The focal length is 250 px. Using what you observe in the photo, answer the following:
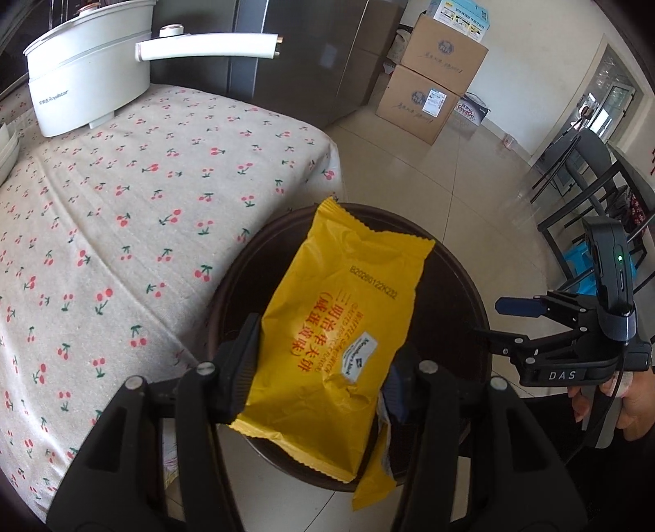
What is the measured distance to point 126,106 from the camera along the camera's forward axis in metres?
0.249

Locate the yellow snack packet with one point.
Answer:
(339, 323)

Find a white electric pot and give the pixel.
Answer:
[86,78]

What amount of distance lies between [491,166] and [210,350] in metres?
1.733

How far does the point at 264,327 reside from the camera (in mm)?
97

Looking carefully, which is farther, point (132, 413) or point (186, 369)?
point (186, 369)

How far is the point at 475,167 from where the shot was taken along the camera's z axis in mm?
1111

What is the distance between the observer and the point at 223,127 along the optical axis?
0.784 ft

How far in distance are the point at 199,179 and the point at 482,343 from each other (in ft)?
0.886

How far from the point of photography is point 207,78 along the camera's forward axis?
1.294ft

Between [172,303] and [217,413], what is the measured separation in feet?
0.282

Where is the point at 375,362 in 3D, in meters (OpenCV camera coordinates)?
(0.022, 0.039, 0.085)

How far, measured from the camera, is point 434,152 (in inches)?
40.30

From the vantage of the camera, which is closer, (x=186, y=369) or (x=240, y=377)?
(x=240, y=377)

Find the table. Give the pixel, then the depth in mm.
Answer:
(123, 213), 150 mm

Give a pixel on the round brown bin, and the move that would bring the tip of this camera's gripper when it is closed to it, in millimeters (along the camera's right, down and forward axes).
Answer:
[462, 287], offset (159, -3, 108)

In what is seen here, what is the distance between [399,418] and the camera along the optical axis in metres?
0.065

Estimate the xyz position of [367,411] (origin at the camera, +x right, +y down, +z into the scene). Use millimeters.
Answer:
(19, 58, 81)

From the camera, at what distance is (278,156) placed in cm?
22.0

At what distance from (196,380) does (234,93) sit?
1.670 ft

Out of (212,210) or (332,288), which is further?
(212,210)
